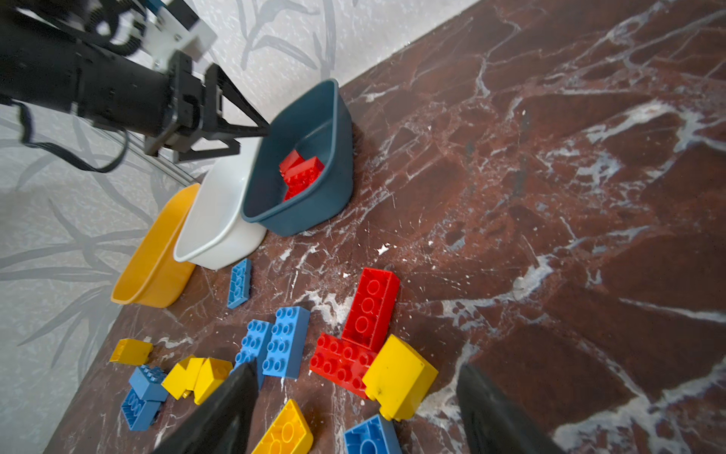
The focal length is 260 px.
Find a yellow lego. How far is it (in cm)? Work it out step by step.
Pixel: (399, 377)
Endpoints: (371, 365), (423, 398)
Span in pixels = √((423 - 371)² + (398 - 365)²) = 62 px
Real span ≈ 4.2 cm
Distance = focal length · real span / span in pixels = 260 · 4.2 / 62 = 17.6 cm
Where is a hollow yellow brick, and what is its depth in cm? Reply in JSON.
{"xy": [175, 382], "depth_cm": 32.3}
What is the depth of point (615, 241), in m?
0.173
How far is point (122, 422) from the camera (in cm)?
38.5
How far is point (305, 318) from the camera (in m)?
0.280
